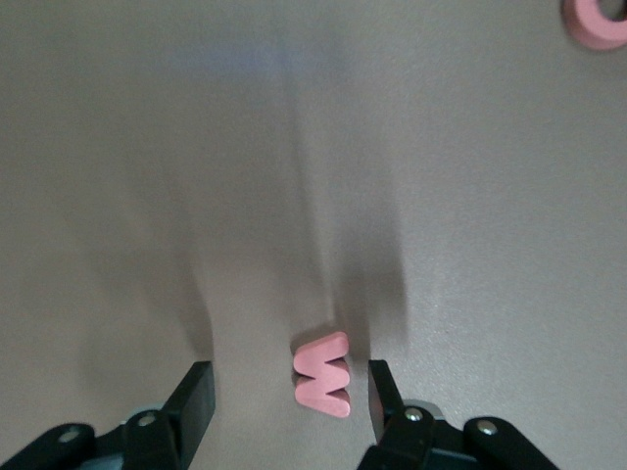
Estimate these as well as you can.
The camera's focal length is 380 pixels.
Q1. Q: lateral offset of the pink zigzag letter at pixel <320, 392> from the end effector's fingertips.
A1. Right 13 millimeters

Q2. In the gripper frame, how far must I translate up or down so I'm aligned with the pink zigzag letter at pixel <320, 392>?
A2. Down 8 millimeters

